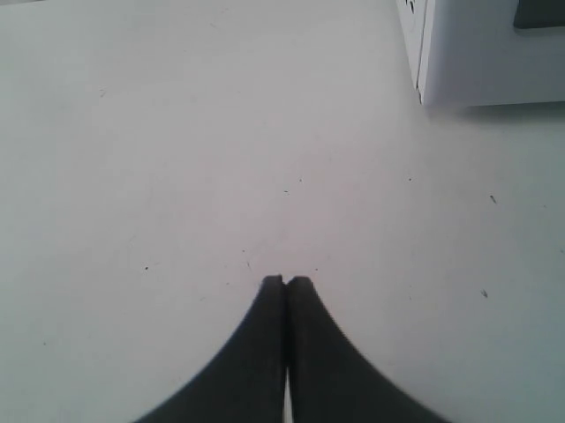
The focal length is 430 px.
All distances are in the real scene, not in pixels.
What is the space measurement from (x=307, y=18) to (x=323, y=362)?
525 mm

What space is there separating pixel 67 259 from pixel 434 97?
11.75 inches

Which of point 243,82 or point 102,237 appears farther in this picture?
point 243,82

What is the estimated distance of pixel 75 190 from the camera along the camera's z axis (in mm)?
365

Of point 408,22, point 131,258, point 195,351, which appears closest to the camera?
point 195,351

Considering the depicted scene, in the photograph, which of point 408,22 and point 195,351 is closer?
point 195,351

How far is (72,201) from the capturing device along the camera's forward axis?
35.5 cm

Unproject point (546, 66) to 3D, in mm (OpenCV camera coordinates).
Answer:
(187, -88, 309)

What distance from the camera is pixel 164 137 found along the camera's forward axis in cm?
40.1

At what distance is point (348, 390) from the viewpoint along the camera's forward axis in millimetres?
67

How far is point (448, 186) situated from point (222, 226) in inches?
6.58

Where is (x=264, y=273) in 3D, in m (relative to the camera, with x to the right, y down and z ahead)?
(-0.011, 0.053, 0.284)

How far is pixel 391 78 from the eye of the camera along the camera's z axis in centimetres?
42.2

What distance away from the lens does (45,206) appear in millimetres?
355

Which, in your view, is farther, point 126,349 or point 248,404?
point 126,349

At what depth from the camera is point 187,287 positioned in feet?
0.93

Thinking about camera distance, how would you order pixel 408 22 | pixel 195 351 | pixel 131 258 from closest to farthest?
pixel 195 351, pixel 131 258, pixel 408 22

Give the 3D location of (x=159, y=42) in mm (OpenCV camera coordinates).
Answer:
(-151, -185, 542)

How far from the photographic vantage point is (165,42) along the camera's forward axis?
0.54 metres

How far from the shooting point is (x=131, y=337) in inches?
10.32

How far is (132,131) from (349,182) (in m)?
0.21

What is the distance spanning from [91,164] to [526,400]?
35.9cm

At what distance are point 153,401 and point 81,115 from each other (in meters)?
0.31
